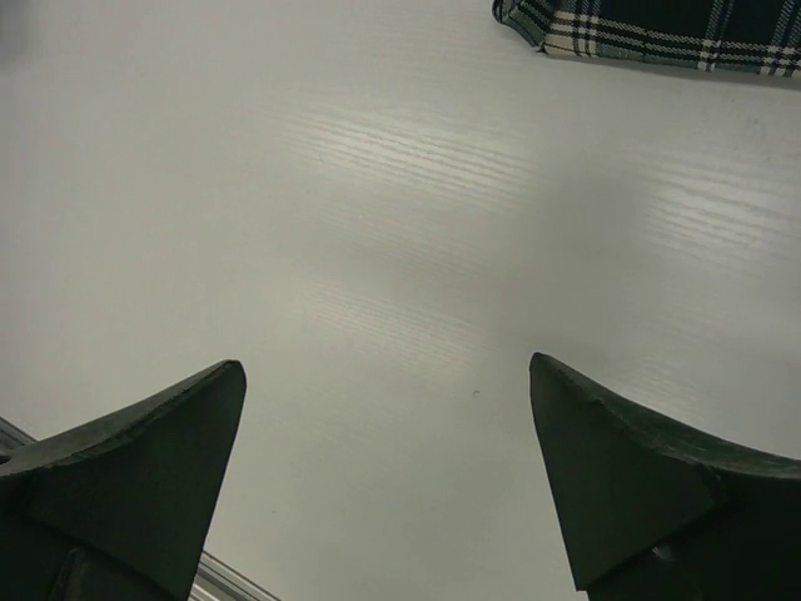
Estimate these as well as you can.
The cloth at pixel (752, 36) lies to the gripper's right.
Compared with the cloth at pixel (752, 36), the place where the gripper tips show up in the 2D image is lower.
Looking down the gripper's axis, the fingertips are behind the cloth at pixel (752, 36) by 120mm.
